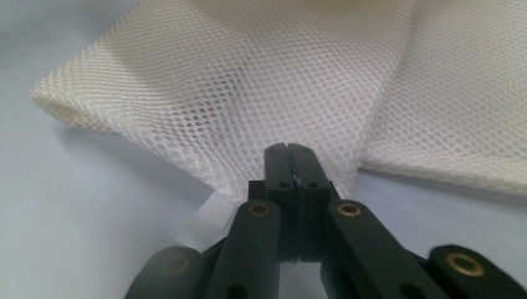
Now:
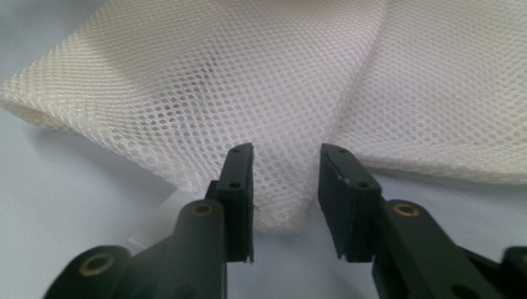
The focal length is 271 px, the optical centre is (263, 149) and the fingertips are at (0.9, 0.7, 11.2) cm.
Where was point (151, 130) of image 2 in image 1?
[188, 132]
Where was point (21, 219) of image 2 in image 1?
[51, 214]
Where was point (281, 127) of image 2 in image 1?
[314, 132]
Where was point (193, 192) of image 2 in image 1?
[231, 194]
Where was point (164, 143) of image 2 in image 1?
[202, 146]
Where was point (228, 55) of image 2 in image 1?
[259, 60]
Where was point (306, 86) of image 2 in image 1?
[338, 92]
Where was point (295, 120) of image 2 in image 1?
[328, 125]
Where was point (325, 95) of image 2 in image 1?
[358, 101]
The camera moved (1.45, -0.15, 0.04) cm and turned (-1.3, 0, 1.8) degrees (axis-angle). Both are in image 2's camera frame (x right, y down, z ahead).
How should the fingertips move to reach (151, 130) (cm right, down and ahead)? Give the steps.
In image 1: (188, 132)
Lens distortion: small
Corrected for the turn = (188, 132) rotated by (1.3, 0, -1.8) degrees = (187, 128)
Disparity in x = 187 - 151 = 36 px
Pixels from centre = 187 - 263 = -76 px
Depth = (focal length × move right - pixels from centre × move ahead) / disparity = (271 × 1.45 - (-76) × 0.04) / 36 = (392.95 - (-3.04)) / 36 = 395.99 / 36 = 11.0 cm
Right of the camera = (x - centre x) × depth / focal length = (151 - 263) × 11.0 / 271 = -4.5 cm
Down from the camera = (y - centre y) × depth / focal length = (130 - 149) × 11.0 / 271 = -0.8 cm
From the fingertips = (right, down, depth) - fingertips = (-4.5, -0.8, 11.0) - (0.9, 0.7, 11.2) = (-5.4, -1.5, -0.2) cm
Would closing now pinch that exact spot? no
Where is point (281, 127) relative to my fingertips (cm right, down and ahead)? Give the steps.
In image 1: (314, 132)
Lens distortion: small
Corrected for the turn = (314, 132) rotated by (1.3, 0, -1.8) degrees = (313, 124)
Disparity in x = 313 - 281 = 32 px
Pixels from centre = 313 - 263 = 50 px
Depth = (focal length × move right - pixels from centre × move ahead) / disparity = (271 × 1.45 - 50 × 0.04) / 32 = (392.95 - 2) / 32 = 390.95 / 32 = 12.2 cm
Right of the camera = (x - centre x) × depth / focal length = (281 - 263) × 12.2 / 271 = 0.8 cm
Down from the camera = (y - centre y) × depth / focal length = (127 - 149) × 12.2 / 271 = -1.0 cm
From the fingertips = (right, down, depth) - fingertips = (0.8, -1.0, 12.2) - (0.9, 0.7, 11.2) = (-0.1, -1.7, 1.0) cm
Would closing now pinch that exact spot? maybe
